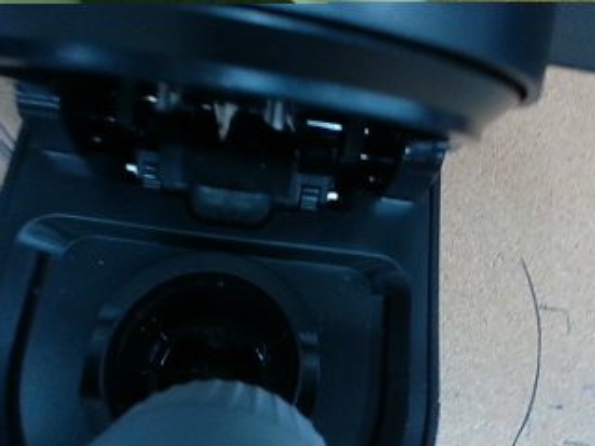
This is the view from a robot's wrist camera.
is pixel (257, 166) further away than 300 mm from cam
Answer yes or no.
No.

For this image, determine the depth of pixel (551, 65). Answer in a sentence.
I'd estimate 523 mm.

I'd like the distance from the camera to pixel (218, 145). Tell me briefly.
About 129 mm.

